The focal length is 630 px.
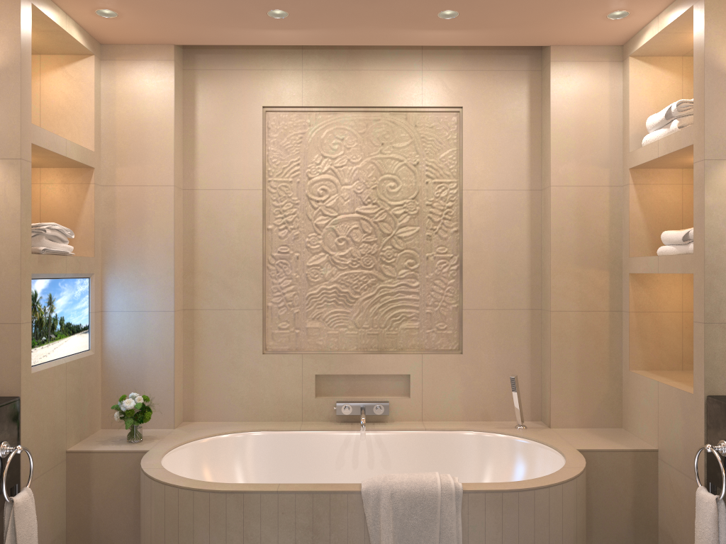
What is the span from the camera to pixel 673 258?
2702mm

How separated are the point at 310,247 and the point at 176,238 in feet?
2.29

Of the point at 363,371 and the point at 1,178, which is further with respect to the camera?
the point at 363,371

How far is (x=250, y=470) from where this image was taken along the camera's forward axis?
312 cm

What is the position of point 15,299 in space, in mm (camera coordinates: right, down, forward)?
(-1346, 109, 2438)

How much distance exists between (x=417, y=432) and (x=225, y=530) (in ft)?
3.95

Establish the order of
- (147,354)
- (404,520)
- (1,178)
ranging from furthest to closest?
(147,354)
(1,178)
(404,520)

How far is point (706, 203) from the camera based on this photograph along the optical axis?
246 centimetres

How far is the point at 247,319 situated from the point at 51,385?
1.01 meters

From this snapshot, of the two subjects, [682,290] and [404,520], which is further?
[682,290]

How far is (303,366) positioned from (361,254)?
2.21 ft

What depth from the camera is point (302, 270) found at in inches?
133

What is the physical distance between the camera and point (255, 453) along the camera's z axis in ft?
10.4

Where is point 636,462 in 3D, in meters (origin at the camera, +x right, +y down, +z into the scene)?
(1.23, 0.86, 2.84)

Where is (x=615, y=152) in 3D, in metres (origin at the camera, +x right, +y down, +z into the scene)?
(1.29, -0.61, 3.22)

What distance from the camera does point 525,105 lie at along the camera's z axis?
3.37 meters

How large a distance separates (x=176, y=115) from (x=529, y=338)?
219 centimetres

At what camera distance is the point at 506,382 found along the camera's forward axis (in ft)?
11.0

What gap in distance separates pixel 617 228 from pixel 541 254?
1.31 ft

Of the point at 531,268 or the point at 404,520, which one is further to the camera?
the point at 531,268

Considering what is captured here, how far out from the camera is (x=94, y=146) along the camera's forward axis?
10.2ft

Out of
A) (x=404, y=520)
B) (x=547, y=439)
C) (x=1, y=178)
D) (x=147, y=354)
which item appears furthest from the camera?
(x=147, y=354)

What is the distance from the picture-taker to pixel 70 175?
312 cm
